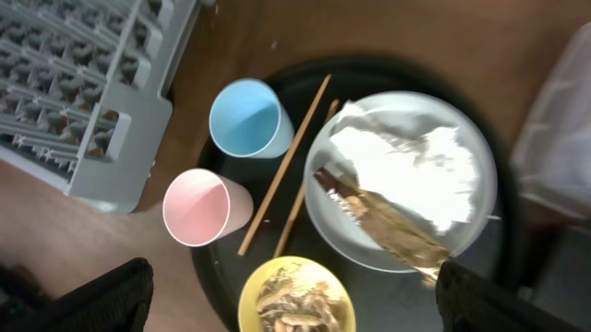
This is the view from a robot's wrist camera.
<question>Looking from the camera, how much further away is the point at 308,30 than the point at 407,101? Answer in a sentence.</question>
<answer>With the point at 407,101 set to zero depth, the point at 308,30 sits at 6.7cm.</answer>
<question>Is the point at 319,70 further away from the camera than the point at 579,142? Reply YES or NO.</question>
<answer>YES</answer>
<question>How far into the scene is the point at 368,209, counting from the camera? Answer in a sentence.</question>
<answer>Seen from the camera, the point at 368,209 lies at a depth of 31.2cm.</answer>
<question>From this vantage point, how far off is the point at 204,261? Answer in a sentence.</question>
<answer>From the look of it, the point at 204,261 is 37.3cm from the camera.</answer>
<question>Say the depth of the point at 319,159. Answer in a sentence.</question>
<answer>The camera is separated from the point at 319,159 by 35.1cm.</answer>
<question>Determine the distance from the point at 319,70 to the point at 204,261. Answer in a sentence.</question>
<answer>The distance from the point at 319,70 to the point at 204,261 is 27.4cm.</answer>
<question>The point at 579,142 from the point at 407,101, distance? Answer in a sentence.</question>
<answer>The distance of the point at 579,142 from the point at 407,101 is about 15.1cm.</answer>
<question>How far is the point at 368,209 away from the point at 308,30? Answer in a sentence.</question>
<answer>The point at 308,30 lies at a distance from the point at 368,209 of about 23.9cm.</answer>
